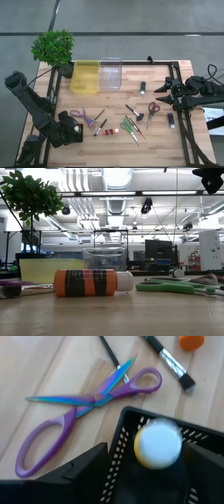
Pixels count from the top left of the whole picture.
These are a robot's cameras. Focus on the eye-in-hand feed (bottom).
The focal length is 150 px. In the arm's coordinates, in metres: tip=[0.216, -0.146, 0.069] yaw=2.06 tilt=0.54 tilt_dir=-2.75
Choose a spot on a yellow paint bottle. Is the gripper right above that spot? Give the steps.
Yellow paint bottle: pixel (158, 443)
Going straight down, the gripper lands at: (146, 447)
Gap right in the image: about 0.005 m
Gap up in the image: about 0.002 m
Image right, in the arm's axes = (cos(yaw), sin(yaw)) = (cos(2.06), sin(2.06)) = (-0.470, 0.883)
Image up, in the arm's axes = (-sin(yaw), cos(yaw)) = (-0.883, -0.470)
Move = gap right * image right + gap up * image up = 0.005 * (-0.470, 0.883) + 0.002 * (-0.883, -0.470) = (-0.004, 0.003) m
Goal = tip + move = (0.216, -0.146) + (-0.004, 0.003) = (0.212, -0.143) m
Length of the move = sqrt((-0.004)^2 + 0.003^2) = 0.005 m
Lined up (within 0.02 m)? 0.005 < 0.02, so yes
